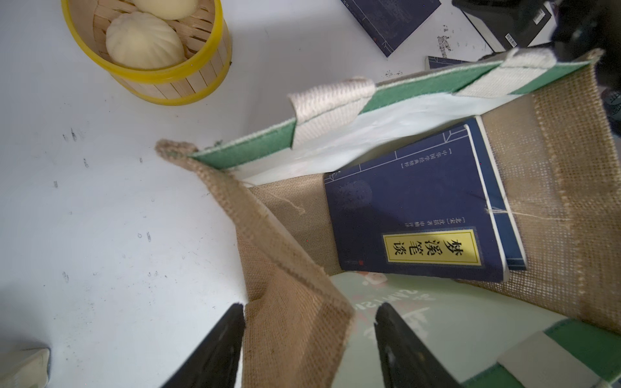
I need the distance between the fingertips and the yellow steamer basket located at <178, 85>. Give it in centimeters.

29.0 cm

Distance from the jaw tips to the navy book located at <421, 216> along the approach axis in centimeters?

12.5 cm

In your own frame, how far and which ways do you need to move to touch the canvas bag located at <553, 147> in centimeters?

right 17.5 cm, up 4.3 cm, forward 8.9 cm

is it lined up with the navy book located at <421, 216> within 4.9 cm or not
Answer yes or no.

no

How far in front of the end effector tip, along its axis, is the yellow label located at <447, 247> in centimeters?

10.0 cm

How far should the hand move laterally to line up with the yellow label located at <447, 247> in centimeters?

right 13.3 cm

